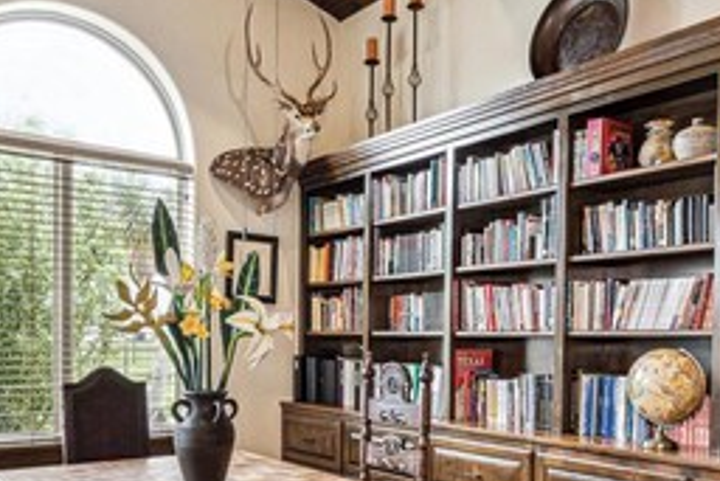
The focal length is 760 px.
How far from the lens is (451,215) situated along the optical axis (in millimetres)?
3910

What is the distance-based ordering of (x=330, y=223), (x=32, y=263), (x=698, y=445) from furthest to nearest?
1. (x=330, y=223)
2. (x=32, y=263)
3. (x=698, y=445)

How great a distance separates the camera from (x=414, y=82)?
4702 millimetres

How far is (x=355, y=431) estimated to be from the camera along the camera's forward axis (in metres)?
4.16

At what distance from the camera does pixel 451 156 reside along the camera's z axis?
3930 millimetres

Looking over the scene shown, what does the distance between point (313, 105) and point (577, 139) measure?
165cm

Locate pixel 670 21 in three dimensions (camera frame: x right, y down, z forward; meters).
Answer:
(1.30, -0.89, 3.42)

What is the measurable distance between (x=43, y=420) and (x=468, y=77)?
2.97 meters

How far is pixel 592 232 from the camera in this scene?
3.36 meters

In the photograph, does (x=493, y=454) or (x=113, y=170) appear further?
(x=113, y=170)

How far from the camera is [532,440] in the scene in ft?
10.4

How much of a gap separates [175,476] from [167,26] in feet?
9.89

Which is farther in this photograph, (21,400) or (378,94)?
(378,94)

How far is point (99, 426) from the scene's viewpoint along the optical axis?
9.54 ft

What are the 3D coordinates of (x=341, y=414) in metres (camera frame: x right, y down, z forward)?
(-0.11, 1.02, 4.29)

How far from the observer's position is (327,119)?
17.1ft

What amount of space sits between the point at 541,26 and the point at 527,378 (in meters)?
1.72

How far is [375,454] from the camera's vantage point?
3214mm

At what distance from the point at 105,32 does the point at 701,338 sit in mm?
3512

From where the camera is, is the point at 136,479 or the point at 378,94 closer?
the point at 136,479

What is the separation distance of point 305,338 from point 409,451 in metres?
1.72

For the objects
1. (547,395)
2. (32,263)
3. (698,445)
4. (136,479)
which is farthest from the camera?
(32,263)

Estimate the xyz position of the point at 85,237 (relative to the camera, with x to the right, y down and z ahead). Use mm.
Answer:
(-1521, 10, 4252)
